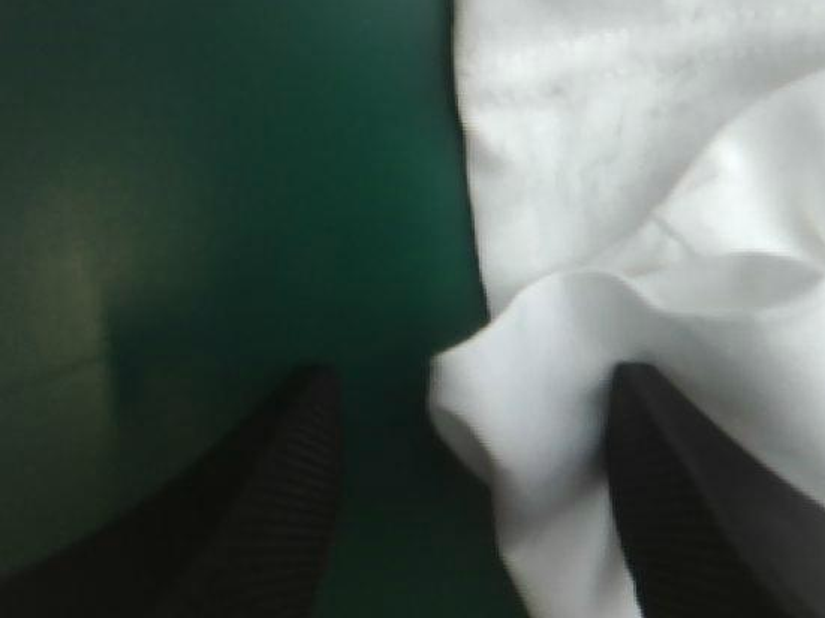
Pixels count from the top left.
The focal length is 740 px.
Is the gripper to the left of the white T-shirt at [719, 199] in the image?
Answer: Yes.
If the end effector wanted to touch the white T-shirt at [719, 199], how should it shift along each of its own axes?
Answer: 1.5 inches right, then 1.3 inches up, then 0.5 inches forward.
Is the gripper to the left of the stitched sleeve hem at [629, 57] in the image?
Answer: Yes.
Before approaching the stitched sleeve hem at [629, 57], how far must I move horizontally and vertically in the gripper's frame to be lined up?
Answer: 0.9 inches right, then 2.2 inches up.
